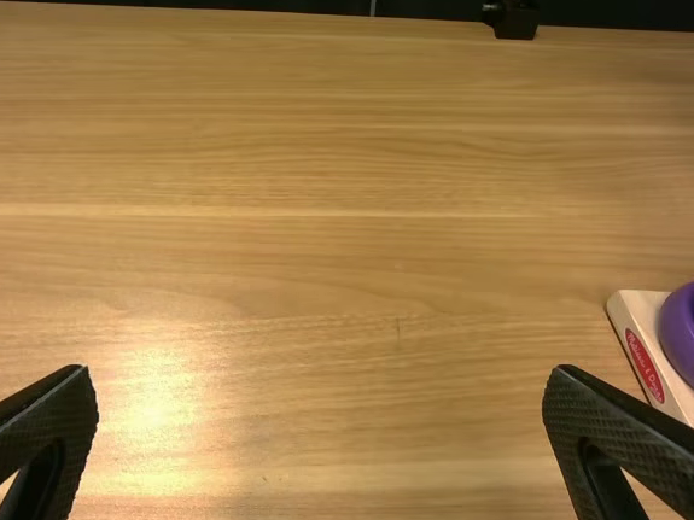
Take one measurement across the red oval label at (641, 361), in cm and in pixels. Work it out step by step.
Real size: about 3.8 cm
Edge pixels: (625, 329), (662, 402)
Size in pixels = sqrt((662 - 625)^2 + (402 - 329)^2) = 82 px
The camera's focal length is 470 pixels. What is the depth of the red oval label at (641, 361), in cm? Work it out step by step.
Depth = focal length * real size / size in pixels = 470 * 3.8 / 82 = 21.8 cm
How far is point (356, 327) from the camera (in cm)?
24.8
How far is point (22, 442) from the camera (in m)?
0.063
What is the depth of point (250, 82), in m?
0.434
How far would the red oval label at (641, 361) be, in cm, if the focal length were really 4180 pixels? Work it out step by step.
Depth = focal length * real size / size in pixels = 4180 * 3.8 / 82 = 193.7 cm
